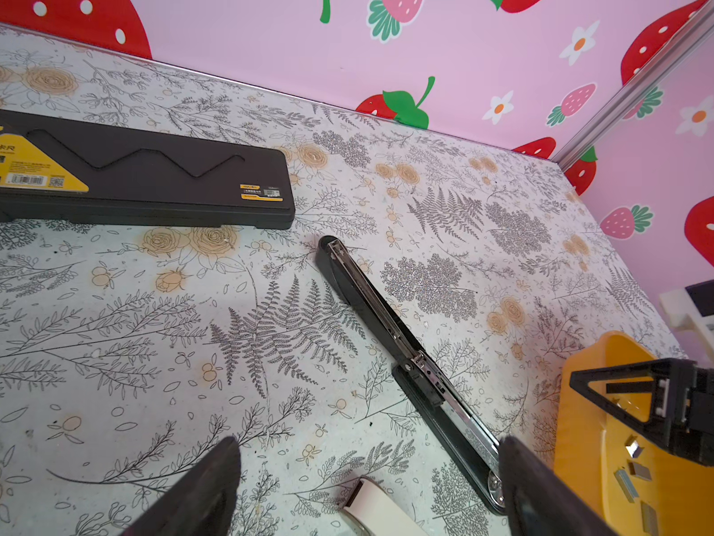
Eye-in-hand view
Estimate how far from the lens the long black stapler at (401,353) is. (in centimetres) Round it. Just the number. 27
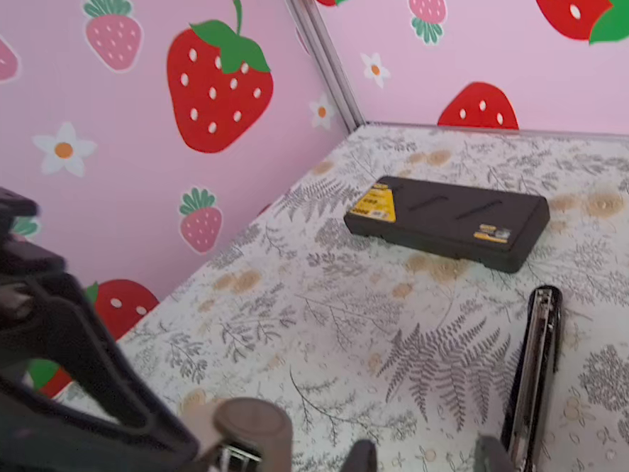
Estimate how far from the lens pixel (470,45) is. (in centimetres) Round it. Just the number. 63
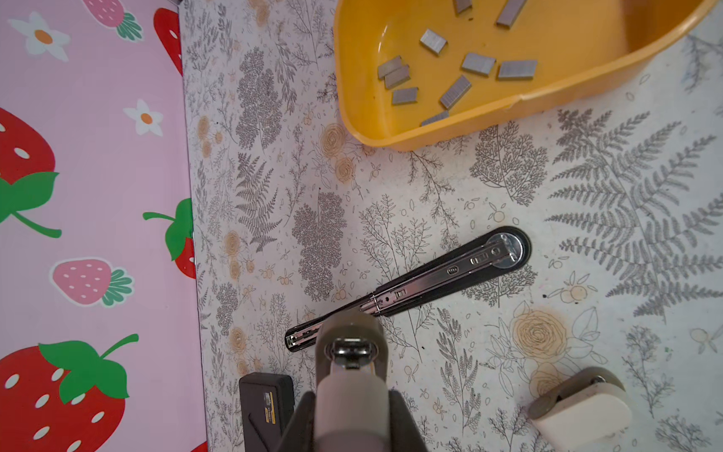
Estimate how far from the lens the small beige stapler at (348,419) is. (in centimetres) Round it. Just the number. 7
